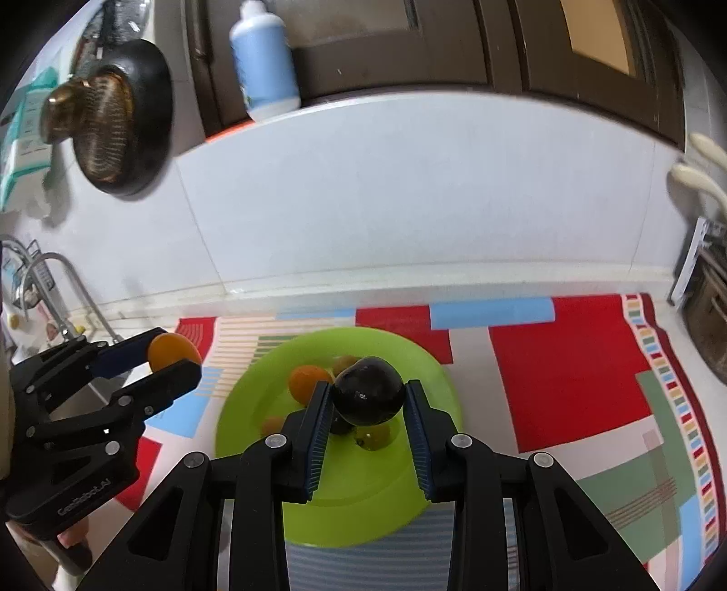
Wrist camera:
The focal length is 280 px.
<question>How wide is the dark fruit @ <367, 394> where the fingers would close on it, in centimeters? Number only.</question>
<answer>2.8</answer>
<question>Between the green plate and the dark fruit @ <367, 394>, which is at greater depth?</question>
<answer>green plate</answer>
